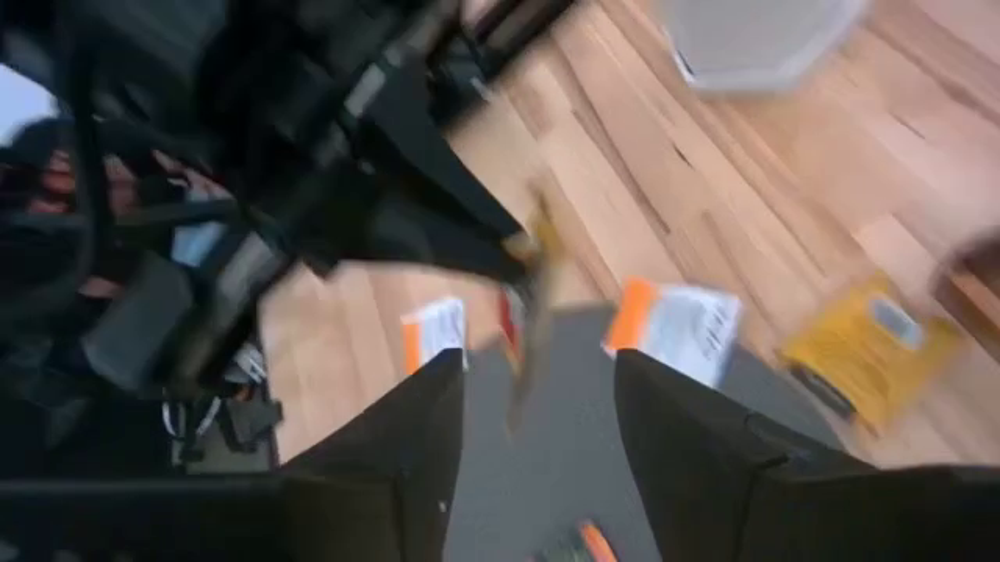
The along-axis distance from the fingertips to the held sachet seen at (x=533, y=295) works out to 68 millimeters.
